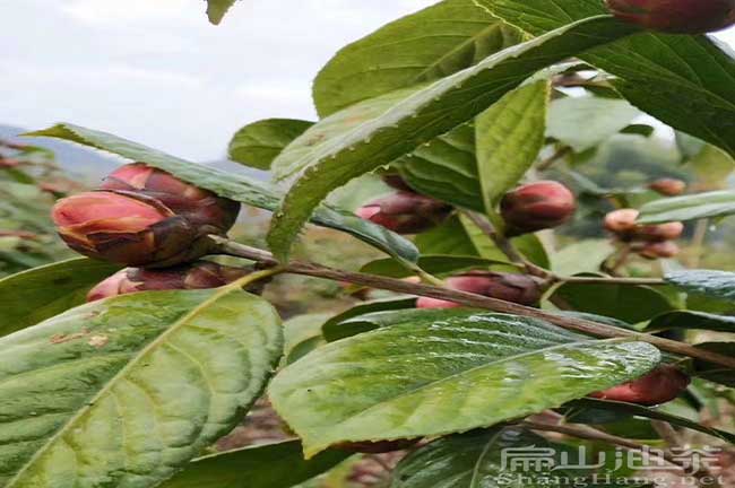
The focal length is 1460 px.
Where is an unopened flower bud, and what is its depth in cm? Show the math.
Pixel: (169, 279)
Endpoints: (87, 295), (261, 281)
Size in pixels = √((261 - 87)² + (295 - 281)²) = 175 px
Physical size ≈ 3.5 cm
Depth = focal length · physical size / size in pixels = 1460 · 3.5 / 175 = 29.2 cm
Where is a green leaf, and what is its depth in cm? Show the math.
Pixel: (234, 185)
Endpoints: (27, 134), (417, 253)
Size in pixels = √((417 - 27)² + (253 - 134)²) = 408 px
Physical size ≈ 8.6 cm
Depth = focal length · physical size / size in pixels = 1460 · 8.6 / 408 = 30.8 cm
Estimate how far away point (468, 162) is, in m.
0.400
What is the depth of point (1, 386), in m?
0.249
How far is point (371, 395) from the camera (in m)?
0.237
